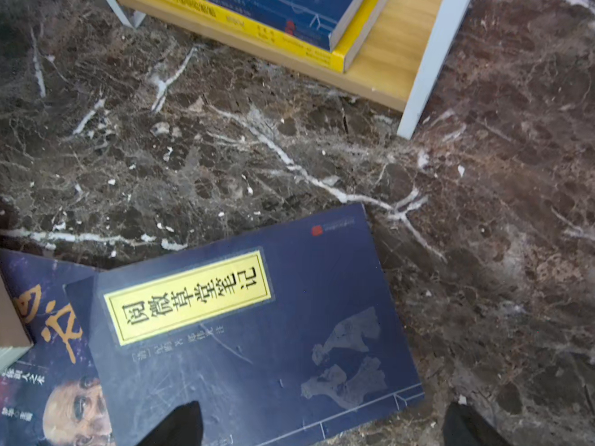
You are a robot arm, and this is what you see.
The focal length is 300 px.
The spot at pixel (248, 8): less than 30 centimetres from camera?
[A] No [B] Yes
B
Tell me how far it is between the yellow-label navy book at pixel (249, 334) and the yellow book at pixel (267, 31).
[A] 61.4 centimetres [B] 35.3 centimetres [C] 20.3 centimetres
C
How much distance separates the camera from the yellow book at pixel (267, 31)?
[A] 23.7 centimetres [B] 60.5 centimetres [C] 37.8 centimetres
A
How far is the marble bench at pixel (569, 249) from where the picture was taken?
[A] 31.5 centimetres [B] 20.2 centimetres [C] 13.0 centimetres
B
